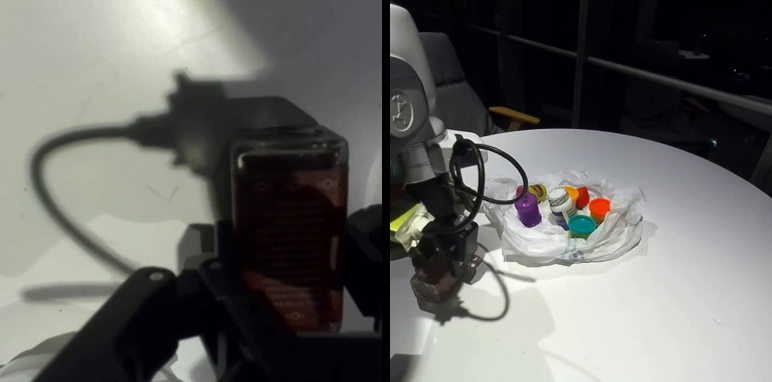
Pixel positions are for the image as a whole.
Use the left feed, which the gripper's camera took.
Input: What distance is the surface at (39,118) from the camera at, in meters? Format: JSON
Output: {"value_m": 0.185}
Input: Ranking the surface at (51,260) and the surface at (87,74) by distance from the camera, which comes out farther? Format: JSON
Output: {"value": "surface at (51,260)"}
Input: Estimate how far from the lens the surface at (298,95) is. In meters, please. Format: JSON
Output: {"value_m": 0.168}
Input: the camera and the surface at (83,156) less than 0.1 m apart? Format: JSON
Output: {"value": false}
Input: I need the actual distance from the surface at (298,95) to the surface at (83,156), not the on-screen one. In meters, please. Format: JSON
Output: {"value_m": 0.103}
